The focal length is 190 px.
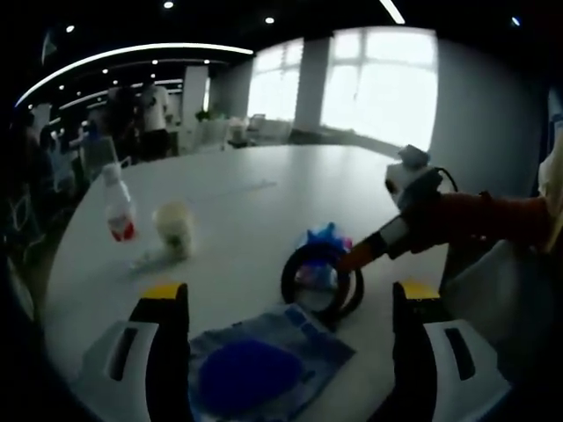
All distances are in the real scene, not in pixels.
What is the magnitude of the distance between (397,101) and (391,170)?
7.605 feet

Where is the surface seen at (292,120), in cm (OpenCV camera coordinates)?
(6.6, -157.7, 316.8)

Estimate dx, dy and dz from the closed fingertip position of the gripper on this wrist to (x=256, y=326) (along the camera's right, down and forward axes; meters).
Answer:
(-0.034, 0.086, 0.053)

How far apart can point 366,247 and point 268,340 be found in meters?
0.153

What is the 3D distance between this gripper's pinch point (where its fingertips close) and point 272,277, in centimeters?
16.1

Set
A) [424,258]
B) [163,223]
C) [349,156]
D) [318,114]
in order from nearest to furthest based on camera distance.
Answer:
1. [163,223]
2. [424,258]
3. [349,156]
4. [318,114]

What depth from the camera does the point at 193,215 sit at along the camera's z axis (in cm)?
39.6

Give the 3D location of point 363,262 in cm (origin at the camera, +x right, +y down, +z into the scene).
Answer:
(8.6, 6.5, 19.7)

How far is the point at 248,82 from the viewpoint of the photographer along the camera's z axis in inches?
151.50

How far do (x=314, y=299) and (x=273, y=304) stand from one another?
5.9cm

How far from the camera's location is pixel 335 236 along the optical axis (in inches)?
14.32

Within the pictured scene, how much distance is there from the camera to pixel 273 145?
98.56 inches

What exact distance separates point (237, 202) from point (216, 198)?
0.064 metres

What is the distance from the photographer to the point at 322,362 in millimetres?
147

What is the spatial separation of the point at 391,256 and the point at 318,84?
312.4cm

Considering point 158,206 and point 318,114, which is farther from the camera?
point 318,114

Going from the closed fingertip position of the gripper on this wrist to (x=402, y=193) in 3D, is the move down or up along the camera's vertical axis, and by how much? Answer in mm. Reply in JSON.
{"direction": "up", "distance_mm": 66}

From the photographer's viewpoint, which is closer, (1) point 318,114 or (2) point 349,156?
(2) point 349,156

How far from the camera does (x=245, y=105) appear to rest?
4.121 m

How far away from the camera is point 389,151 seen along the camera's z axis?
2017 mm

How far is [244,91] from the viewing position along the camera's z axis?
159.86 inches

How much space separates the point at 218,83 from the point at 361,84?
506.7 cm

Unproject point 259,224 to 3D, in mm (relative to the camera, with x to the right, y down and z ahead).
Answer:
(-64, 40, 399)

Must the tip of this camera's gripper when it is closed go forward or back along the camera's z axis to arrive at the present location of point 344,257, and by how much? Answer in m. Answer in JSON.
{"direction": "forward", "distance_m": 0.086}

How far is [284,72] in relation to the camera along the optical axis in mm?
2999

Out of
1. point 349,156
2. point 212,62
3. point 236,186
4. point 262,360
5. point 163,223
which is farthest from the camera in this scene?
point 212,62
